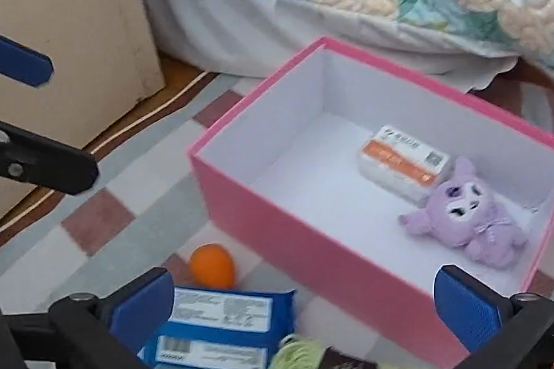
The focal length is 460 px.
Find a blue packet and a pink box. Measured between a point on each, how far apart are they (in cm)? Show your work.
Blue packet: pixel (229, 333), depth: about 36.1 cm
Pink box: pixel (280, 179), depth: about 48.8 cm
Offset across the image: about 13.0 cm
Depth offset = 48.8 - 36.1 = 12.7 cm
Total distance = sqrt(offset across the image^2 + depth offset^2) = sqrt(13.0^2 + 12.7^2) = 18.2 cm
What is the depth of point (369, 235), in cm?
44.0
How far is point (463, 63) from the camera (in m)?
0.493
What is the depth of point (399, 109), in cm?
47.4
